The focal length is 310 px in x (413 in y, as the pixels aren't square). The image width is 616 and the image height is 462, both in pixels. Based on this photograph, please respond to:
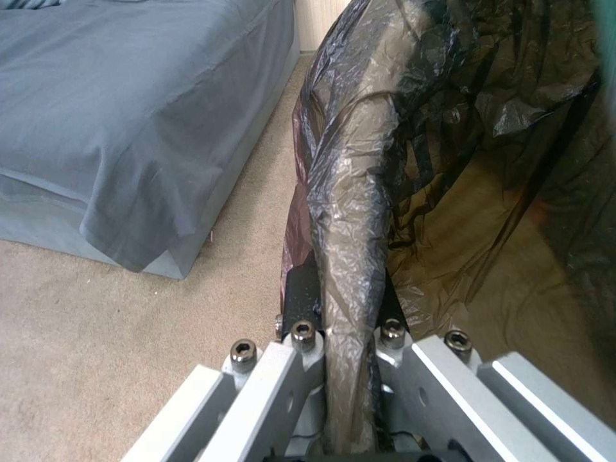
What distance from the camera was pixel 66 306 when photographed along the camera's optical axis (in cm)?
60.5

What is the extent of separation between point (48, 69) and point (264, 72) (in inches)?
15.47

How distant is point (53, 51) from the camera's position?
57.8cm

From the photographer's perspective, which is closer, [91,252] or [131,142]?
[131,142]

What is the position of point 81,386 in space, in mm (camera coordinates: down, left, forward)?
(188, 374, 515)

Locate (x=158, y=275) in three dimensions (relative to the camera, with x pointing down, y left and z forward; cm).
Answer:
(5.8, 28.8, 60.8)

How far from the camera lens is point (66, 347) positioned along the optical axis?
0.557 metres

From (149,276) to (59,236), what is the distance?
0.176 metres

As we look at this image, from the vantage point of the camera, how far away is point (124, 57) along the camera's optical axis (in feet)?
1.682

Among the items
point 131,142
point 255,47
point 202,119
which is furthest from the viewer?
point 255,47

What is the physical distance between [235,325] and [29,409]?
345mm

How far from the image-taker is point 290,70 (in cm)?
90.9

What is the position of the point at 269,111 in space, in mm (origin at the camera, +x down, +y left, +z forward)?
(-237, 93, 794)

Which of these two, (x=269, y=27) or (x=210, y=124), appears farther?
(x=269, y=27)

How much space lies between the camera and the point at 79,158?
41.1 centimetres

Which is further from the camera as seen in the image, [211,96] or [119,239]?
[211,96]

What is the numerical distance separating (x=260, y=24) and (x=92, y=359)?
58.7 cm

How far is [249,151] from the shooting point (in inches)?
28.66

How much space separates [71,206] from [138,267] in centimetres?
12.1

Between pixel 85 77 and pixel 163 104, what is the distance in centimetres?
15.1

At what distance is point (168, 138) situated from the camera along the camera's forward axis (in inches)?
18.27

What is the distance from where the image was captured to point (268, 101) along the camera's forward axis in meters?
0.760

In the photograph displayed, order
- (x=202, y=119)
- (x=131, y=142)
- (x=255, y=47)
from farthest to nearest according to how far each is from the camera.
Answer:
(x=255, y=47)
(x=202, y=119)
(x=131, y=142)
